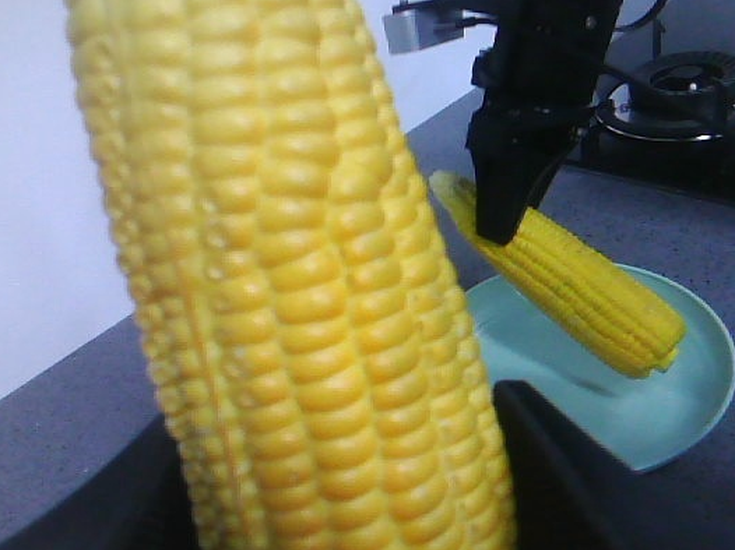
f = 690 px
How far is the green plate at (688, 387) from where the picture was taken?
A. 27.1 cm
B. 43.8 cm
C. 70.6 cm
B. 43.8 cm
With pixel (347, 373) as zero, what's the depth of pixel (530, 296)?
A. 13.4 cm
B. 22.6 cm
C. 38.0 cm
C. 38.0 cm
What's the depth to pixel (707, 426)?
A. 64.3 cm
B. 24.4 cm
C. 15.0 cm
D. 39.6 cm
D. 39.6 cm
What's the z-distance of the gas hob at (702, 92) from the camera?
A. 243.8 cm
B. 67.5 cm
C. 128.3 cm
B. 67.5 cm
